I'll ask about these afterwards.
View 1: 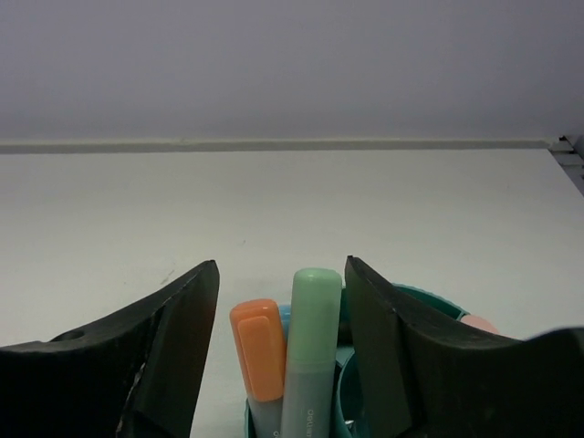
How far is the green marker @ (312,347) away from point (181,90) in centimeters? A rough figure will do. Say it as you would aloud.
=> Thirty-eight centimetres
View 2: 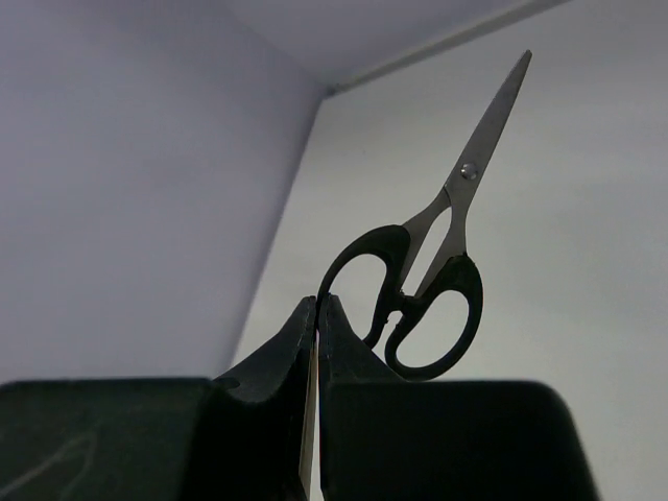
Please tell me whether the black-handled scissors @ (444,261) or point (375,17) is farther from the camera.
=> Point (375,17)
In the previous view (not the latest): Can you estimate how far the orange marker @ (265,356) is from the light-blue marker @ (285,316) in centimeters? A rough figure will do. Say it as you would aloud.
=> Two centimetres
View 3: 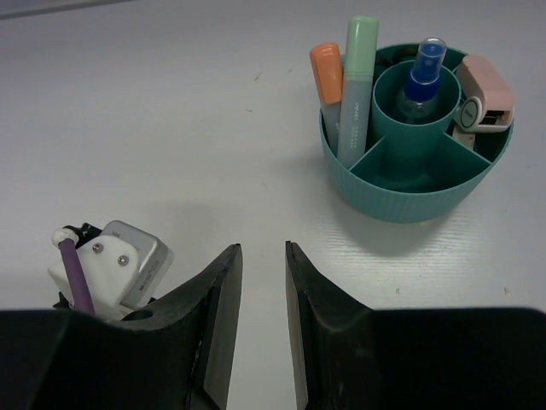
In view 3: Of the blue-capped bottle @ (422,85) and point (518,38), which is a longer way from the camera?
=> Point (518,38)
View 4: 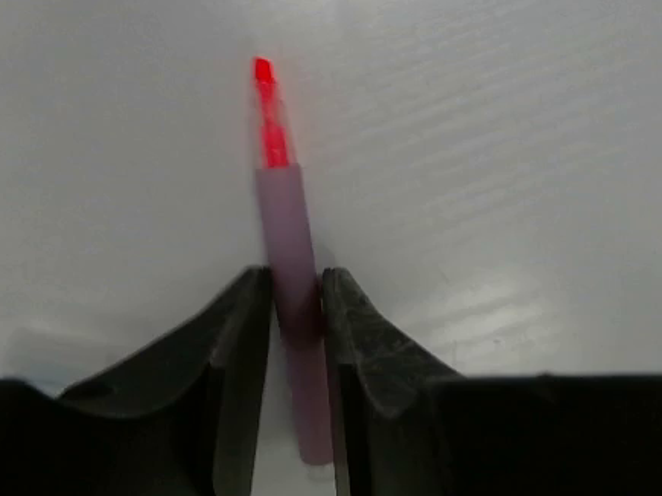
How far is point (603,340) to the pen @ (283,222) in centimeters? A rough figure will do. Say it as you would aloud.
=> Nine centimetres
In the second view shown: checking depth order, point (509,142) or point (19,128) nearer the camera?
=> Point (509,142)
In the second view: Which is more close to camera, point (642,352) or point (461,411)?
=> Point (461,411)
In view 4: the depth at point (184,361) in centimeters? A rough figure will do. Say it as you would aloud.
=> Nine centimetres
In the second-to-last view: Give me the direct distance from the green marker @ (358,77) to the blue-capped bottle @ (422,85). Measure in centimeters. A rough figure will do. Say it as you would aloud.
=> Five centimetres
